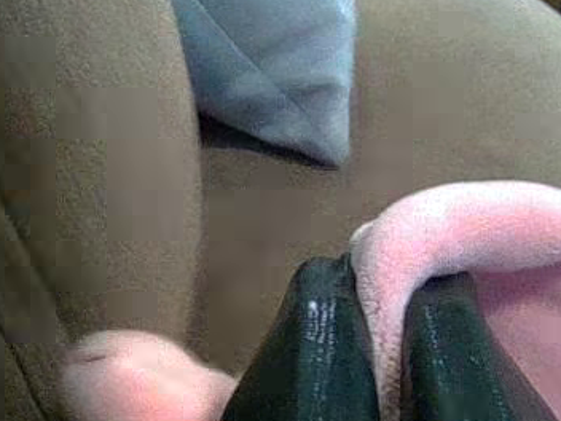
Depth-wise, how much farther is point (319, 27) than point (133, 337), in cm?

Roughly 17.1 cm

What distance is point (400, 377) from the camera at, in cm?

Roughly 7.4 cm

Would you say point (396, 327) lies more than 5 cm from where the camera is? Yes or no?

Yes

